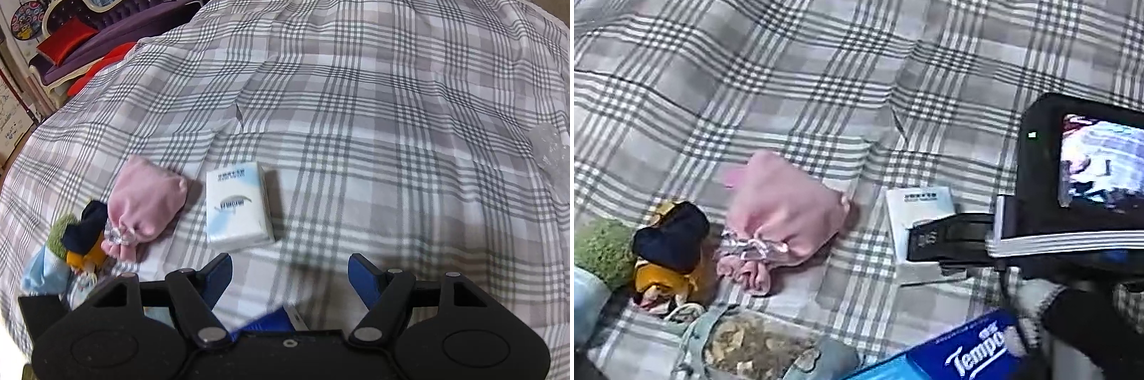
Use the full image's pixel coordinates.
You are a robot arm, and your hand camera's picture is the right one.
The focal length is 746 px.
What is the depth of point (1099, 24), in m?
0.725
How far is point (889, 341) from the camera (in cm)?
52.0
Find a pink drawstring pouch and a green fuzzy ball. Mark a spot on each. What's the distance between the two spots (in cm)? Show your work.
Pink drawstring pouch: pixel (781, 217), depth ≈ 53.2 cm
Green fuzzy ball: pixel (600, 247), depth ≈ 52.3 cm
Difference in the image plane ≈ 13.6 cm
Depth difference = 53.2 - 52.3 = 0.9 cm
Distance = sqrt(difference in the image plane^2 + depth difference^2) = sqrt(13.6^2 + 0.9^2) = 13.6 cm
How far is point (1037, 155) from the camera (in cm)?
30.4
